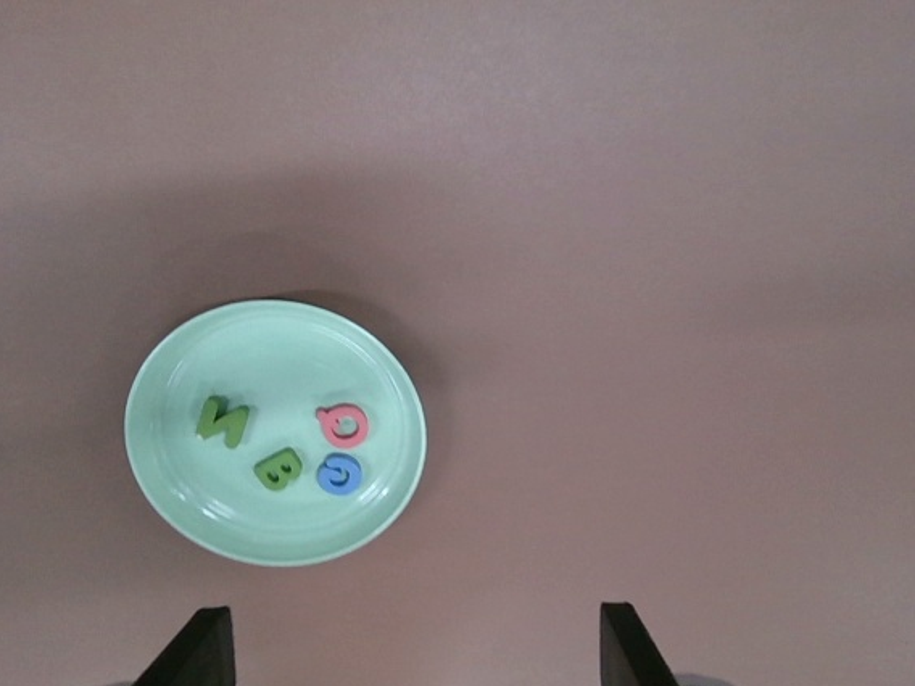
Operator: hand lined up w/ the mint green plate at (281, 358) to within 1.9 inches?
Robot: No.
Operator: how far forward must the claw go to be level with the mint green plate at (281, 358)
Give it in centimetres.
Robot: I'd say 26.5 centimetres.
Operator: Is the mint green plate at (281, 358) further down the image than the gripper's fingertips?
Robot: No.
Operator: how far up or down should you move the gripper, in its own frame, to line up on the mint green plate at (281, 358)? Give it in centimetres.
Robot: It's 5.0 centimetres up in the gripper's frame.
